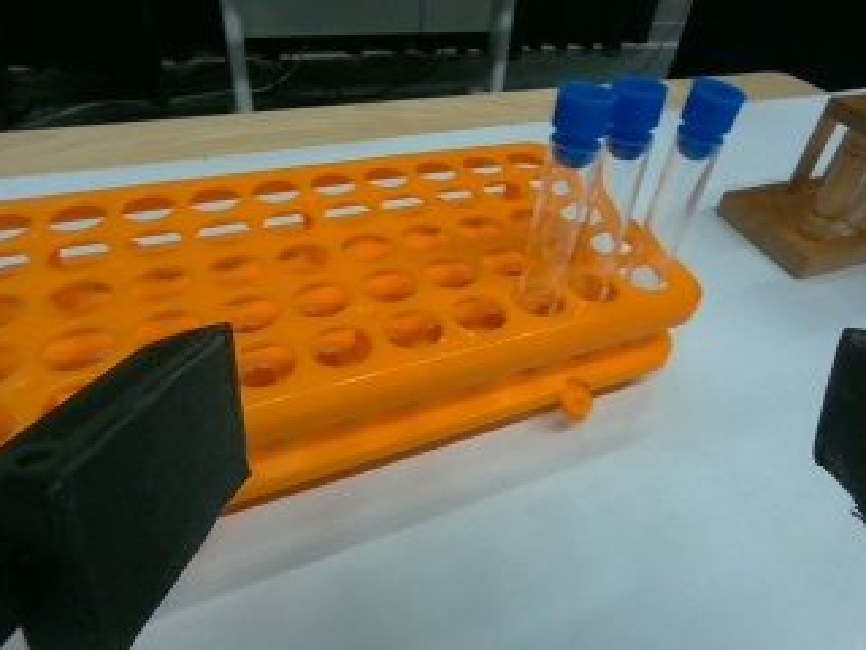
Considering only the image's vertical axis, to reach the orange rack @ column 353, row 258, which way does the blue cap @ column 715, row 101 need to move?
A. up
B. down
B
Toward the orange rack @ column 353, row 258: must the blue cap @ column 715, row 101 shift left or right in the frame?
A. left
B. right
A
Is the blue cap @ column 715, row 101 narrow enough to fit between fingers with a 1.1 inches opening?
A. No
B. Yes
B
